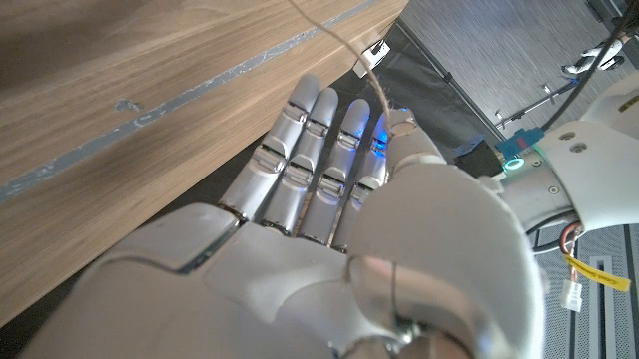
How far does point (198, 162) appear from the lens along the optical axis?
0.412 meters

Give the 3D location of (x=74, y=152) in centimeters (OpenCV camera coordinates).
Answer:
(-22.9, -3.0, 20.4)

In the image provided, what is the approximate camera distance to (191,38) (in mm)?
210

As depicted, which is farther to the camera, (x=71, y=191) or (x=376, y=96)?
(x=376, y=96)

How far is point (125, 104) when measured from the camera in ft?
0.682

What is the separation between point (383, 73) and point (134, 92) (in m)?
0.839

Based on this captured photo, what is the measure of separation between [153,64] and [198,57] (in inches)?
1.81

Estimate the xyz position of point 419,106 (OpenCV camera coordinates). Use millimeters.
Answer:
(377, -293, 867)

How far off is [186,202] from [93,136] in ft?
0.898

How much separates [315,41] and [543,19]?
70.71 inches

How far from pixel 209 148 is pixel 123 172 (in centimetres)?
14.3

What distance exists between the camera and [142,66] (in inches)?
7.61

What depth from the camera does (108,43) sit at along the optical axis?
0.529 ft

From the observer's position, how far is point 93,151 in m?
0.219

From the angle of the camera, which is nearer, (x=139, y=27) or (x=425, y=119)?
(x=139, y=27)

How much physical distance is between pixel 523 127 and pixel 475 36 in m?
0.760

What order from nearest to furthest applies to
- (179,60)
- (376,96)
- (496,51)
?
(179,60)
(376,96)
(496,51)

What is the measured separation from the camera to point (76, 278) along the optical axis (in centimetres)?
37.3

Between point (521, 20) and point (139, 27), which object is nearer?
point (139, 27)

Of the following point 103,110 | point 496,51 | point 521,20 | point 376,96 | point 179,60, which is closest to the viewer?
point 103,110

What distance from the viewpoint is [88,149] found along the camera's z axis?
0.700 ft

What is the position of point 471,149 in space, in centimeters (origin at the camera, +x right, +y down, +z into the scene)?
(11.5, -2.7, 17.2)

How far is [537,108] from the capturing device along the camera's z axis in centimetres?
162.8
